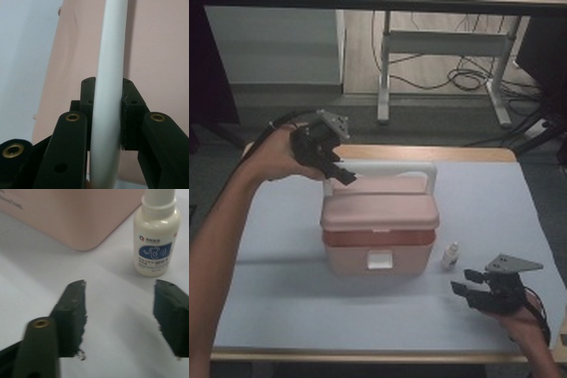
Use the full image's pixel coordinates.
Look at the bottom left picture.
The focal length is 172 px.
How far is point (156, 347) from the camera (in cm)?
11.7
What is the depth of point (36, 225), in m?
0.186
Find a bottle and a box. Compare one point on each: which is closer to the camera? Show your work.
Bottle: pixel (156, 239), depth ≈ 11.1 cm
Box: pixel (69, 216), depth ≈ 13.6 cm
Compare the depths: 11.1 < 13.6
Answer: bottle
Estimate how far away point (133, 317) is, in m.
0.131
